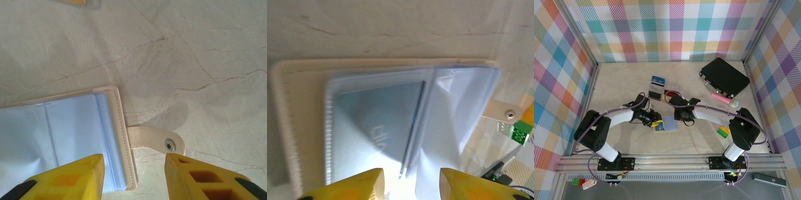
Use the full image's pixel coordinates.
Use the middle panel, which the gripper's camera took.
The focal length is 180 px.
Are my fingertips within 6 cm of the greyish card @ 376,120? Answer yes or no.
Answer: yes
